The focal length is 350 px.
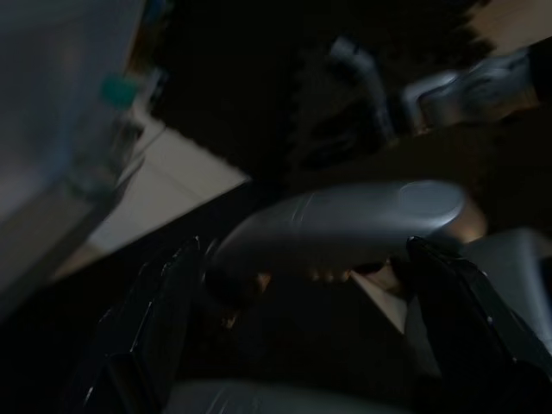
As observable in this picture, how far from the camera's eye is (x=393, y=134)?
393 mm

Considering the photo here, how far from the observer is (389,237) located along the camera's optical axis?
1.039ft

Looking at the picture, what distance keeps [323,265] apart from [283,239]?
5.1cm

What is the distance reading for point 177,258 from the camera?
9.2 cm

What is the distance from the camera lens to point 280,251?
1.263ft

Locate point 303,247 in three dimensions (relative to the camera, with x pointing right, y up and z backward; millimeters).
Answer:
(25, -41, -366)

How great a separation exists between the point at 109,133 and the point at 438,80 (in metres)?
0.35

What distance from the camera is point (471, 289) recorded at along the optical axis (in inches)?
3.13

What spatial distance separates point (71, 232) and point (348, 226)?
1.021ft

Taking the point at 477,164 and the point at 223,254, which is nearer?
the point at 223,254

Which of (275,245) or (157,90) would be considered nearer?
(275,245)

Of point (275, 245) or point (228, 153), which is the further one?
point (228, 153)

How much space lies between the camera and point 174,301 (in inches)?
3.40

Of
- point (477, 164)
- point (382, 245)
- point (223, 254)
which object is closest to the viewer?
point (382, 245)

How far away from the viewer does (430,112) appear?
0.37 metres

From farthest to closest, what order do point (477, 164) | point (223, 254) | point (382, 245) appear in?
point (477, 164), point (223, 254), point (382, 245)

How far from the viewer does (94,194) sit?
40.6 centimetres

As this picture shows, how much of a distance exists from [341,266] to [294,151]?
0.57 meters

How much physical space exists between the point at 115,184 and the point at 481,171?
2.689ft

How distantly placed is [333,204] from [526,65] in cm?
21.4

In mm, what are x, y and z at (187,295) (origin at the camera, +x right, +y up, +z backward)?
(-26, -25, -98)

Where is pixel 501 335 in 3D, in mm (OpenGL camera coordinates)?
(44, -25, -69)

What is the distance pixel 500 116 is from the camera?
0.34 meters
